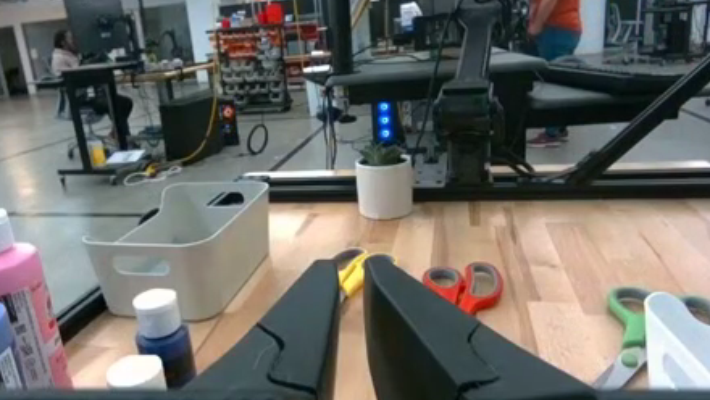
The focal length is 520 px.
Please report the distance between the lens and the spot at pixel column 91, row 207.
=> 133.5 in.
Can you measure the spot at pixel column 105, row 58 to the spot at pixel column 584, row 68?
=> 137.4 in.
What's the z-distance of the spot at pixel column 323, row 386 from the camera?
=> 2.5 in.
Find the depth of the spot at pixel column 105, row 58.
=> 145.1 in.
Is the spot at pixel column 265, row 268 in front of the spot at pixel column 354, row 345, as seen from the camera? Yes or no?
=> No.
What's the depth of the spot at pixel column 584, row 68 in this frame?
=> 48.6 in.
Distance of the spot at pixel column 623, row 239 from the lens?
=> 23.9 in.
